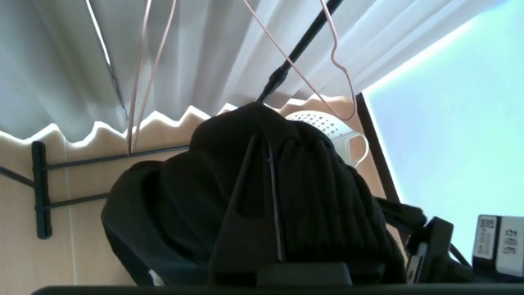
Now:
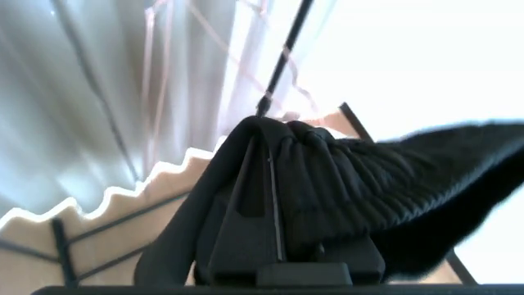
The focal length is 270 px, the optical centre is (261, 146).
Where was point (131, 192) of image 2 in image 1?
[120, 133]
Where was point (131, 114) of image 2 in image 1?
[135, 52]
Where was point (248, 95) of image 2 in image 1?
[264, 64]
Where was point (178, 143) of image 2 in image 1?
[179, 98]
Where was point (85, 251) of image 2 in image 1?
[63, 180]
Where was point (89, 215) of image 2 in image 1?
[74, 143]
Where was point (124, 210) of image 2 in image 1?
[111, 148]
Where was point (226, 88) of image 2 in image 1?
[243, 51]
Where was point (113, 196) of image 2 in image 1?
[101, 129]
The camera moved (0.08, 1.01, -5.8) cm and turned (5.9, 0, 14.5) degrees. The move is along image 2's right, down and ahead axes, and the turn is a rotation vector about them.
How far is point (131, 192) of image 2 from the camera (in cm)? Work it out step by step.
Same point in image 1: (120, 133)
Lens distortion: small
Corrected for the turn = (120, 133) rotated by (-5.9, 0, -14.5) degrees = (124, 197)
Parallax in x = 124 - 131 = -7 px, too small to triangulate
Depth by eye ≈ 131.1 cm
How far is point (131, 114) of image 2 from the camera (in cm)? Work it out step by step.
Same point in image 1: (135, 52)
Lens distortion: small
Corrected for the turn = (135, 52) rotated by (-5.9, 0, -14.5) degrees = (122, 115)
Parallax in x = 122 - 131 = -9 px, too small to triangulate
Depth by eye ≈ 89.0 cm
